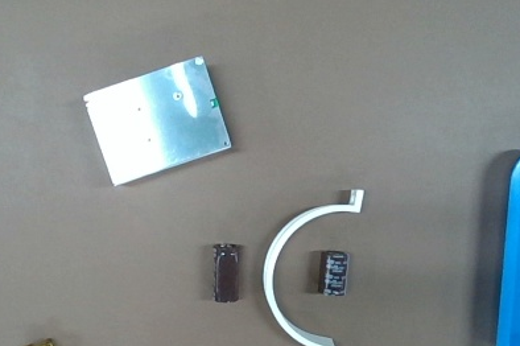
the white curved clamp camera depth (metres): 0.56
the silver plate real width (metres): 0.13
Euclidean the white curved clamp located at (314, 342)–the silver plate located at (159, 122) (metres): 0.29
